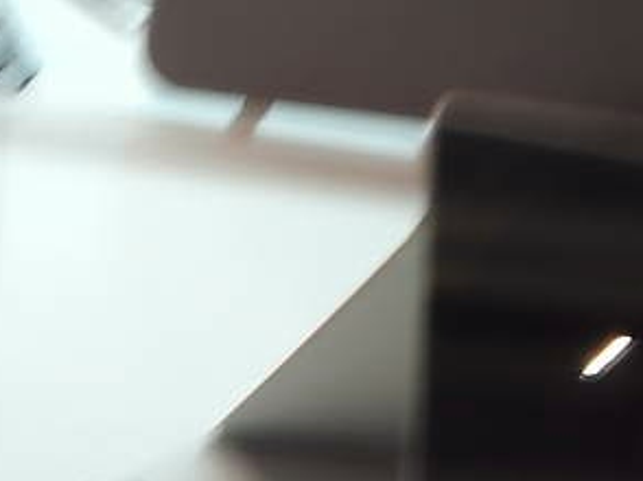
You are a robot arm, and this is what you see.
### Which is closer to where the photo was taken from, the surface at (x=578, y=329) or the surface at (x=239, y=138)?
The surface at (x=578, y=329).

### Which is closer to where the photo was taken from, the surface at (x=475, y=267) or the surface at (x=191, y=414)?
The surface at (x=475, y=267).

### Which is closer to where the photo was taken from, the surface at (x=637, y=226) or the surface at (x=66, y=477)?
The surface at (x=637, y=226).

